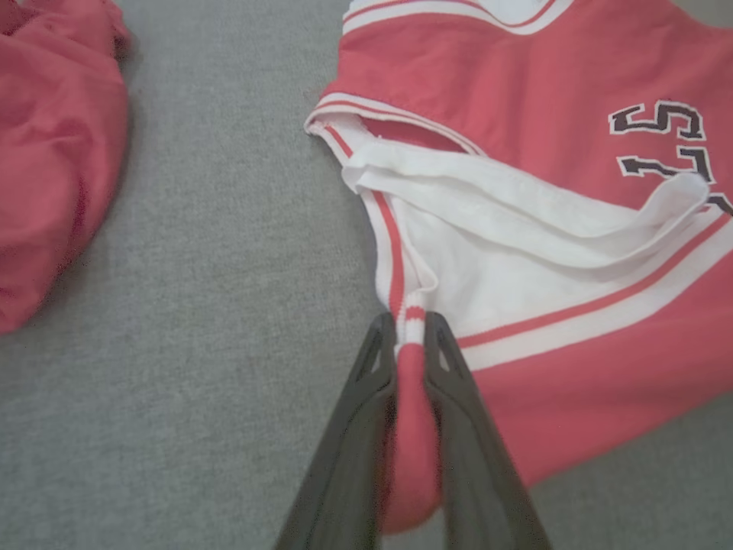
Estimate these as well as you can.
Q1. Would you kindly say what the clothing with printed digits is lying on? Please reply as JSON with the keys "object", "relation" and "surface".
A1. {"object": "red and white jersey", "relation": "on", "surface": "grey surface"}

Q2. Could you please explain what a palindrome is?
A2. A palindrome is a word or phrase that reads the same forwards and backwards, such as "level".

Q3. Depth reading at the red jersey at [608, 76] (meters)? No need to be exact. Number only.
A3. 0.20

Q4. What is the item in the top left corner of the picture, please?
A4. A piece of red fabric

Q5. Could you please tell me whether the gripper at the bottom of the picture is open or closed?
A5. Closed, pinching some fabric

